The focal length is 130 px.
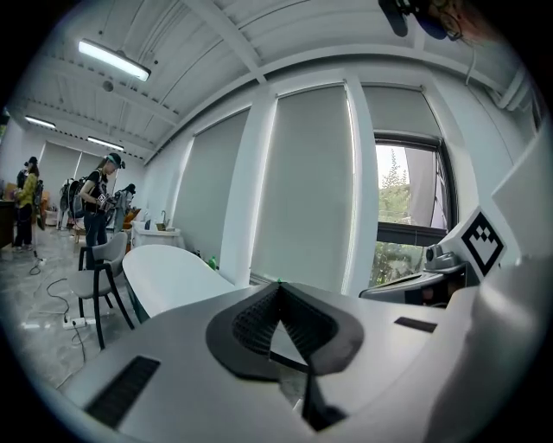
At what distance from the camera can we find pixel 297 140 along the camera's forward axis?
107.3 centimetres

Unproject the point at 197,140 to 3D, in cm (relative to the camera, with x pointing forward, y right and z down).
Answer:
(192.4, -143.4, -143.1)

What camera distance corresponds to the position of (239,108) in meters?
1.454

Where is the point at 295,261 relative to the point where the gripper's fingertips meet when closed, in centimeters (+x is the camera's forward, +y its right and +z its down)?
(85.9, 13.5, 26.6)

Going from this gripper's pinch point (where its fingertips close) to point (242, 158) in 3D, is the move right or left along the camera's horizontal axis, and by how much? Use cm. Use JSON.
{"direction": "left", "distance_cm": 32.5}

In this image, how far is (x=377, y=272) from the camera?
2.829 feet

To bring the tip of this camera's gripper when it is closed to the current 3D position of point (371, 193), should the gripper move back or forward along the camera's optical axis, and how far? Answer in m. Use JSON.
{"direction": "forward", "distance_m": 0.511}

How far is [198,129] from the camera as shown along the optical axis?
1.877 meters

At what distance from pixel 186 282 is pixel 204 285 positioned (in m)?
0.226

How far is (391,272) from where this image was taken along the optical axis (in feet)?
2.666

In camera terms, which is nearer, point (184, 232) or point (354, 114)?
point (354, 114)

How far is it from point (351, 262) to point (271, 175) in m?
0.947

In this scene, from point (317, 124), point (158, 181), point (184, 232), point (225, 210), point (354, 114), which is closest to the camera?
point (354, 114)

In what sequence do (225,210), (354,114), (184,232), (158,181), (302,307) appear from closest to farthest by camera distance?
(302,307), (354,114), (225,210), (184,232), (158,181)

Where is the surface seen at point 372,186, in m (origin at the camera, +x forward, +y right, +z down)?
(0.622, 0.532, -0.187)

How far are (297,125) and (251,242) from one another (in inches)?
47.07

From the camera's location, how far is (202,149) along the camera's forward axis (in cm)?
176.5

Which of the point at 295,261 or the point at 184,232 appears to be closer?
the point at 295,261

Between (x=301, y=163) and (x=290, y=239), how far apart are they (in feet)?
2.085

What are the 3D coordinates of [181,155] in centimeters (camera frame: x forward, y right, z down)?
(188.8, -169.9, -115.7)

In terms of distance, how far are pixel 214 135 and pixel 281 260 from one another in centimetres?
200.9

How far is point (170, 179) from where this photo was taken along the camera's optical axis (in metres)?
1.873

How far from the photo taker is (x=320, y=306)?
66 mm

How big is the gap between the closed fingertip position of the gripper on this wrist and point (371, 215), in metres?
0.711

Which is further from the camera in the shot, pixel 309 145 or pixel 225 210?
pixel 225 210

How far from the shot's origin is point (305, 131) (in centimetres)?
105.0

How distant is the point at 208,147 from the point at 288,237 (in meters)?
1.793
